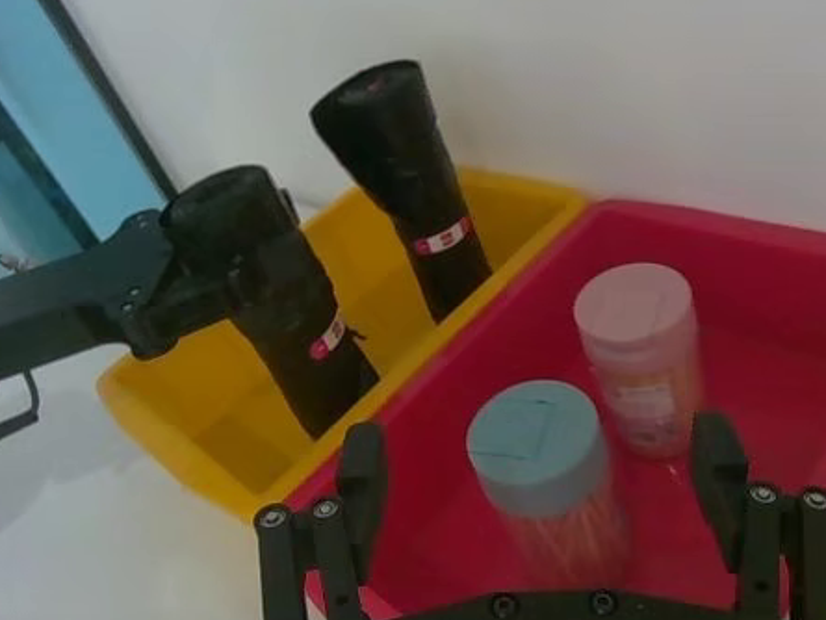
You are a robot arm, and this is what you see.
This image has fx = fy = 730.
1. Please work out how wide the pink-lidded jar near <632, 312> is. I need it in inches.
Approx. 1.7 inches.
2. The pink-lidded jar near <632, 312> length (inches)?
Approx. 3.5 inches.
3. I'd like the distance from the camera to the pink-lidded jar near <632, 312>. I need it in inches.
Approx. 11.9 inches.
